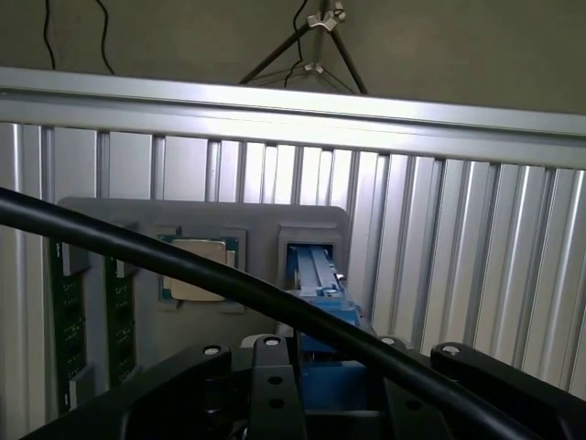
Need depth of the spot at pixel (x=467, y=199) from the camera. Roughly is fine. About 0.26m.
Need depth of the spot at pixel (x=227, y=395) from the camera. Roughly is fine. About 0.10m.
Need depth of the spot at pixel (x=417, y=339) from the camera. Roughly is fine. About 0.27m.
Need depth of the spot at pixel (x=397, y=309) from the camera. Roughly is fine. About 0.27m.
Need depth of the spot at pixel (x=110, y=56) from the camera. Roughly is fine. About 1.06m.
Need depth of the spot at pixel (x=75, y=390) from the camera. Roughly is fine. About 0.25m.
